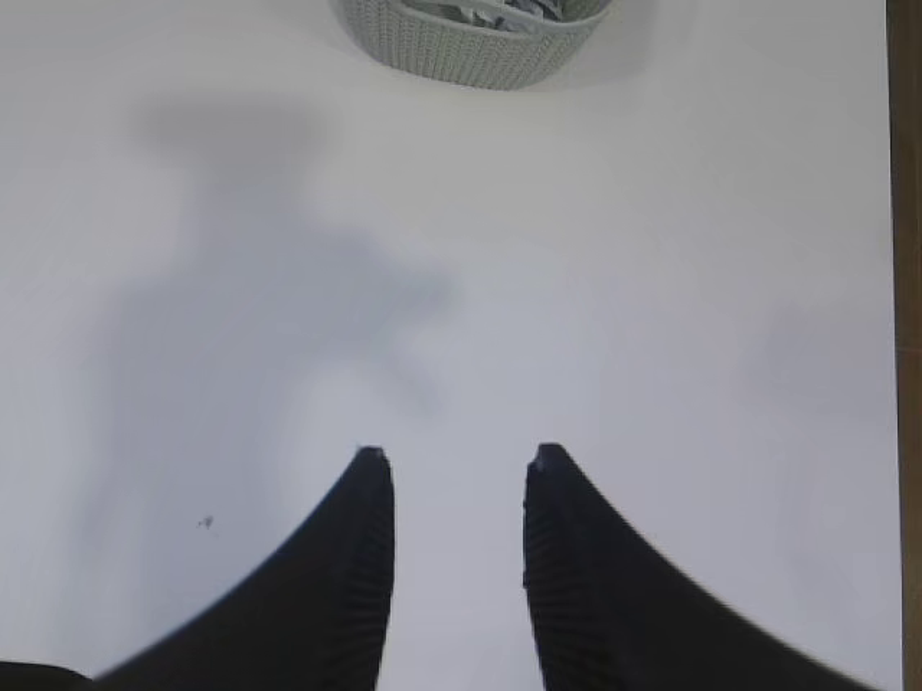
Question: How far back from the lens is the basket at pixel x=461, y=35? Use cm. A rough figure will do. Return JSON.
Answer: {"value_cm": 36}

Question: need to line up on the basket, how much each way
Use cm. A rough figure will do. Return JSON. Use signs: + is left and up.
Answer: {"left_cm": -1, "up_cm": 6}

